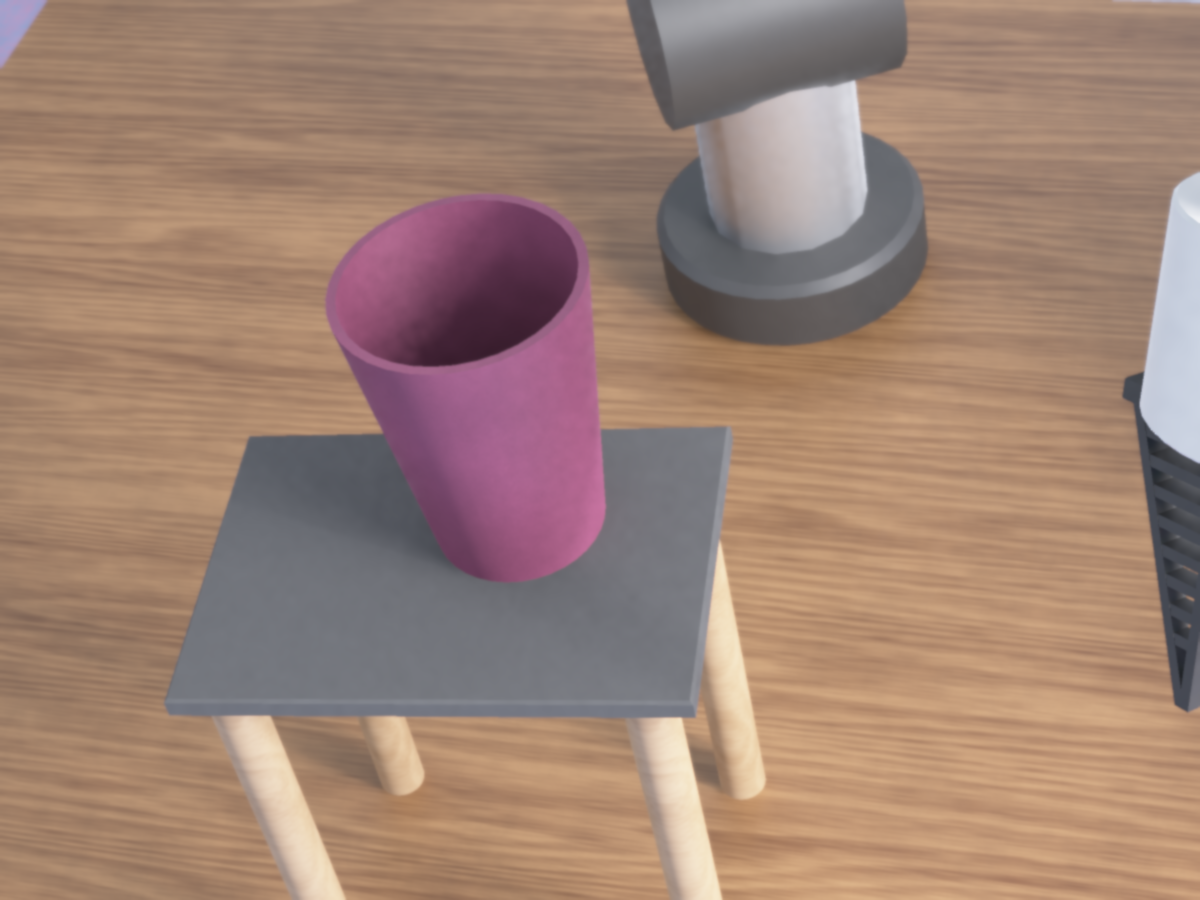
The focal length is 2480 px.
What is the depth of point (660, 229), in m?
1.088
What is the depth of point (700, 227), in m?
1.081
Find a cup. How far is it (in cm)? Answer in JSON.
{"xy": [496, 416], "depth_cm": 69.9}
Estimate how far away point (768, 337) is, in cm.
106.4
